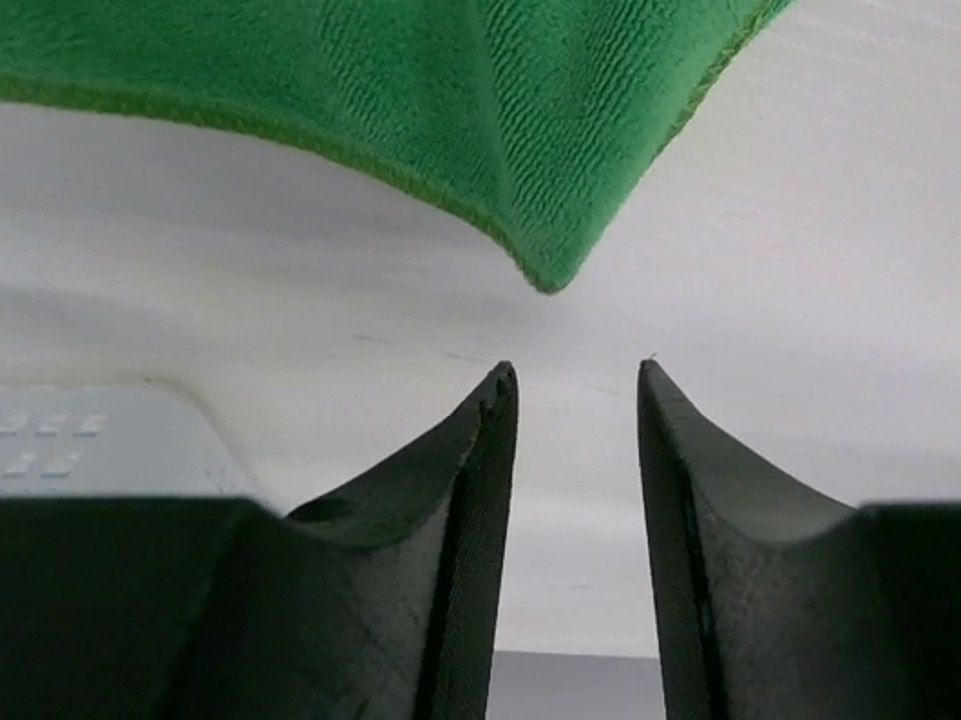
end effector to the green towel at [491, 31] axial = 2.4 centimeters.
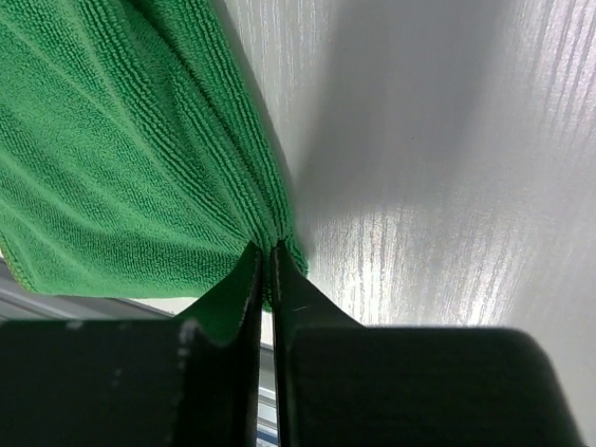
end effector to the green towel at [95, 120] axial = 2.3 centimeters.
